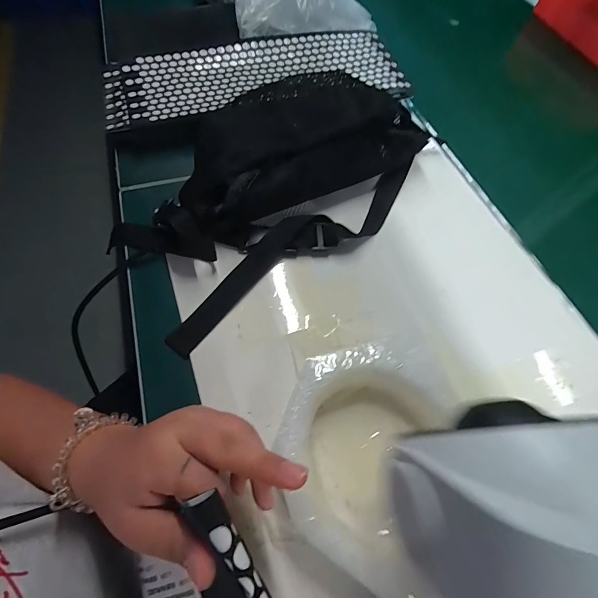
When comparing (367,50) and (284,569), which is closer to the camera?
(284,569)

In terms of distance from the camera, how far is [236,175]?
32.0cm

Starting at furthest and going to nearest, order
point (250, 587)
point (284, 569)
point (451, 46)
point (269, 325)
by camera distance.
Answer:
point (451, 46) → point (269, 325) → point (284, 569) → point (250, 587)

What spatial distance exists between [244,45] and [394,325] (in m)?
0.406

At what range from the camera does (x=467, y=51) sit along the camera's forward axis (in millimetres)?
1605

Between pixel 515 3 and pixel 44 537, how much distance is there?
6.914 feet

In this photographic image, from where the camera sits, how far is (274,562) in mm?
232

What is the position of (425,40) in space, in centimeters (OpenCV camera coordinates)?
(59.2, -121.8, 158.2)

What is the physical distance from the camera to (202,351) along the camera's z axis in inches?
11.27

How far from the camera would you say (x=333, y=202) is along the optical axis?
0.373m

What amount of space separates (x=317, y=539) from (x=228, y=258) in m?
0.226

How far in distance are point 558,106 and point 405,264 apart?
0.674 metres

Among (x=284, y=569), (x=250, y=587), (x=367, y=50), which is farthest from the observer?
(x=367, y=50)

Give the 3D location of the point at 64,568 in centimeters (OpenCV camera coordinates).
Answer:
(-14.4, 16.4, 21.1)

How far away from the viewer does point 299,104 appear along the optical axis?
358 millimetres

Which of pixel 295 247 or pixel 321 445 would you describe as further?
pixel 295 247

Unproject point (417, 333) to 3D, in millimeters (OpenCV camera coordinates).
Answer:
(104, 30, 313)

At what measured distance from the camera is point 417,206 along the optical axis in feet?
1.240

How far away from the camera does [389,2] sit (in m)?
1.416

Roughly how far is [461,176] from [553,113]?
0.534 m

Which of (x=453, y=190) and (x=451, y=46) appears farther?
(x=451, y=46)

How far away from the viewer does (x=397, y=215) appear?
1.221 feet

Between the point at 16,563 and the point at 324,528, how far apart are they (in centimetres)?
17.3
